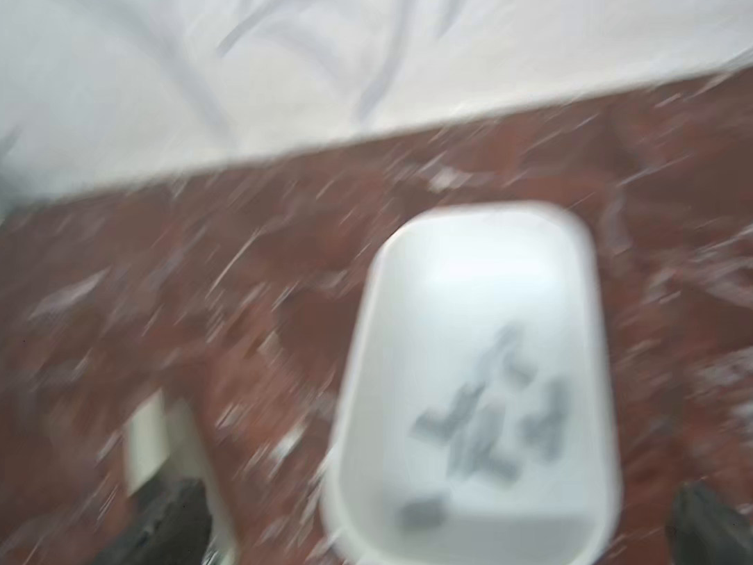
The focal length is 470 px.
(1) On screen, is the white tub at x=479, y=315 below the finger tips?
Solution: No.
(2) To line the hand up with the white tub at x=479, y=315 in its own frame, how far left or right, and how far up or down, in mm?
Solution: Go 44 millimeters to the right and 150 millimeters down.
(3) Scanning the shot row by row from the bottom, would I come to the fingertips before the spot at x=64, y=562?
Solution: No.
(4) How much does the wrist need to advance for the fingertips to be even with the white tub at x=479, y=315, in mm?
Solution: Around 265 millimeters forward.
